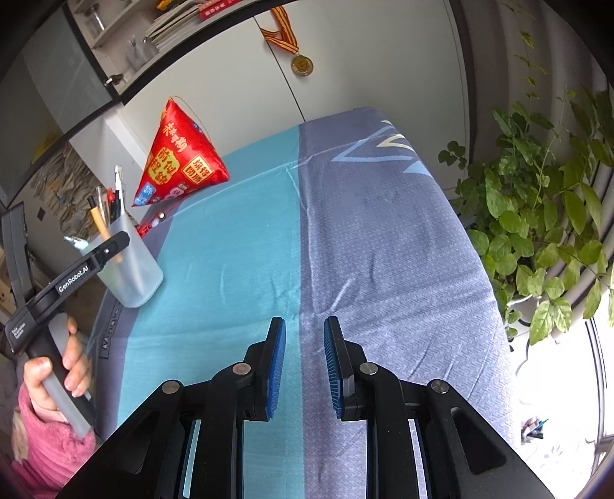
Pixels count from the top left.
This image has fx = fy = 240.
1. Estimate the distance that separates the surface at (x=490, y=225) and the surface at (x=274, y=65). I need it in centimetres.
Looks like 64.7 centimetres.
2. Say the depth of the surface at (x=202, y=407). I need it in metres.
Depth: 0.063 metres.
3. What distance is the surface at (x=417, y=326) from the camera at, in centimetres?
Its depth is about 14.2 centimetres.
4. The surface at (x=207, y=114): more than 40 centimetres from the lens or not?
Yes.
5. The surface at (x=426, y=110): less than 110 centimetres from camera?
Yes.
